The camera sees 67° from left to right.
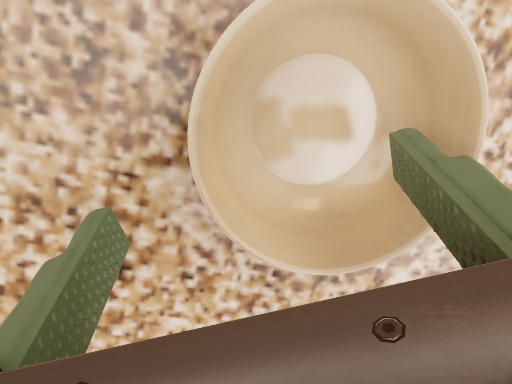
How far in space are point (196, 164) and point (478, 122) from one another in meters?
0.105

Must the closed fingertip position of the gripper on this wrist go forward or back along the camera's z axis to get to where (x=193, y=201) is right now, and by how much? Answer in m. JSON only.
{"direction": "forward", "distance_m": 0.032}

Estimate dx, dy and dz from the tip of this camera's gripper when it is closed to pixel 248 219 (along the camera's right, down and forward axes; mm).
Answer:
(-1, 11, 6)

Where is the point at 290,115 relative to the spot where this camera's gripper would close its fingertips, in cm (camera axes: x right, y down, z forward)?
(1.7, -3.4, 1.7)

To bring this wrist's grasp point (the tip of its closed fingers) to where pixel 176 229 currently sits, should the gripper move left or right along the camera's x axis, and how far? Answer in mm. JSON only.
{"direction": "left", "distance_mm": 37}

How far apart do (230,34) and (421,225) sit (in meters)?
0.104

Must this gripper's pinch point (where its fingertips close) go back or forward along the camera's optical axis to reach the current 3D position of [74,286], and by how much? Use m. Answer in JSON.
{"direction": "back", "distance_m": 0.035}

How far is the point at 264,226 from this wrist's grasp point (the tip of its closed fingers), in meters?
0.019

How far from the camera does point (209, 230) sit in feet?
0.628

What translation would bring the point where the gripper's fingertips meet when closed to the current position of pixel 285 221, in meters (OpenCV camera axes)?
(0.015, 0.013, 0.021)

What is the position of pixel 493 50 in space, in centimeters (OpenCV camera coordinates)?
(11.1, -6.6, 17.9)

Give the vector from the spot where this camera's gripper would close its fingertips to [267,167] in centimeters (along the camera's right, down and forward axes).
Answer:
(0.7, -1.1, 2.4)

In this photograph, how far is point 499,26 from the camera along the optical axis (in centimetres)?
17.6

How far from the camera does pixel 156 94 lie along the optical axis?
0.546 feet

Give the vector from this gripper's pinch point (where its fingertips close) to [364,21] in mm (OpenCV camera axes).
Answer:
(44, -66, -3)

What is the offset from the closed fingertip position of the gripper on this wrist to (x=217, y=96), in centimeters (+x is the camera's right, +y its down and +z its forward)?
(-1.3, -3.7, -0.5)

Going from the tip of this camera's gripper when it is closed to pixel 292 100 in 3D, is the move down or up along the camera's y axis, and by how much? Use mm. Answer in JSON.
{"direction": "up", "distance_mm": 40}

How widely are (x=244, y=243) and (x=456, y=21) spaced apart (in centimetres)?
10.5

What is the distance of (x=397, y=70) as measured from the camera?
0.533ft

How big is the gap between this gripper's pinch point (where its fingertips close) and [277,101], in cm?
4.3
